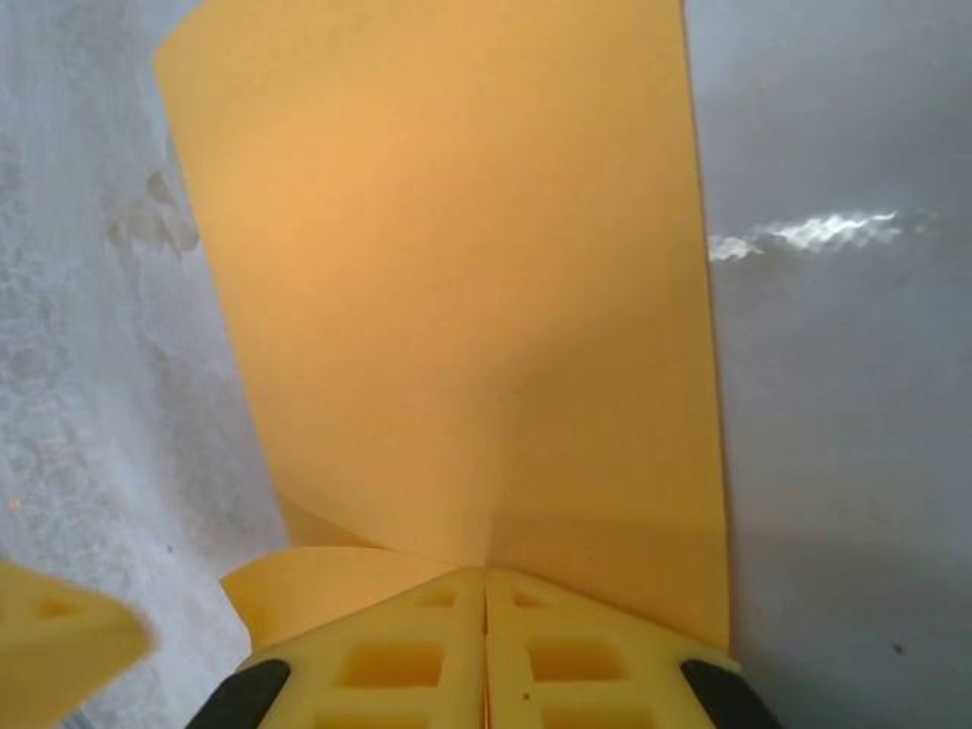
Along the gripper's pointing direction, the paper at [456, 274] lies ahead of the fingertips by 1.2 cm.
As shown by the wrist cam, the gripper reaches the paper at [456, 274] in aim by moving up.
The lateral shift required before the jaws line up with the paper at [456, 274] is 0.5 cm to the left.
